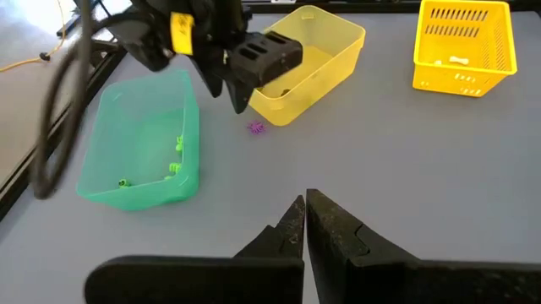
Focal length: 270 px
<question>Depth of the green bin at (144, 143) from the viewer?
[A] 16.2 inches [B] 8.5 inches [C] 59.0 inches [D] 31.0 inches</question>
<answer>[A]</answer>
<question>Need depth of the yellow bin at (308, 63) from the camera.
[A] 11.2 inches [B] 6.9 inches [C] 18.1 inches [D] 4.3 inches</question>
<answer>[C]</answer>
<question>Which object lies further away from the lens, the spot at (344, 236) or the spot at (148, 175)?
[A] the spot at (344, 236) [B] the spot at (148, 175)</question>
<answer>[B]</answer>
